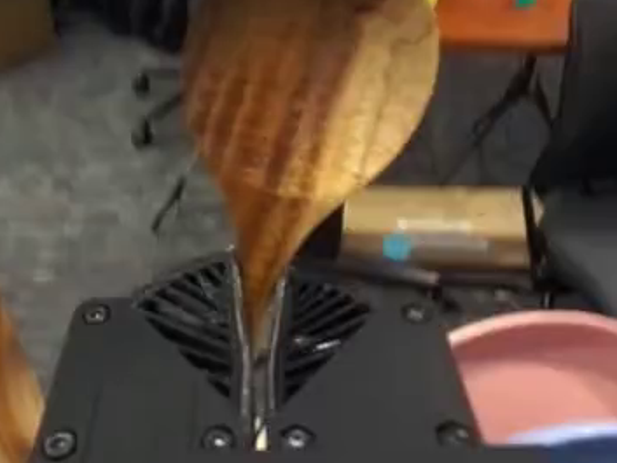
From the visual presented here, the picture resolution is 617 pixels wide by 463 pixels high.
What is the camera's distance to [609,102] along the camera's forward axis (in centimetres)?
124.2

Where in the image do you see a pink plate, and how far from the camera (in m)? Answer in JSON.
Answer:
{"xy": [575, 369], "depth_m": 0.346}

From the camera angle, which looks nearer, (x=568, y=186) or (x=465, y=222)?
(x=568, y=186)

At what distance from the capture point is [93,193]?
6.970 ft

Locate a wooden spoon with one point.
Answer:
[306,81]

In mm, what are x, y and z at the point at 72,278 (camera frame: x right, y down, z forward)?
(-684, 137, 1804)

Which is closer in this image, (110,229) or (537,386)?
(537,386)

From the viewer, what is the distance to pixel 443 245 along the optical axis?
6.720 ft

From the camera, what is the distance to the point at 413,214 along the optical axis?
6.923 feet

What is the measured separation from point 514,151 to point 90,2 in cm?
250.6

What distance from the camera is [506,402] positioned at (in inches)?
13.53

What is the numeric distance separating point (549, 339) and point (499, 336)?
0.089ft

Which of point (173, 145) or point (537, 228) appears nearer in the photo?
point (537, 228)

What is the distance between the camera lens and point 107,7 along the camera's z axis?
348.8cm

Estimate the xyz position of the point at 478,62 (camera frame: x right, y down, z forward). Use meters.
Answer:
(0.853, -0.864, 3.310)

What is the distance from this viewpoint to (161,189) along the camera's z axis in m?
2.166

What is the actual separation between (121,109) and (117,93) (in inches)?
5.92

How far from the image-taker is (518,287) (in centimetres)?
199.6

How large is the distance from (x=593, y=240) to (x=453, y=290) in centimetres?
67.2
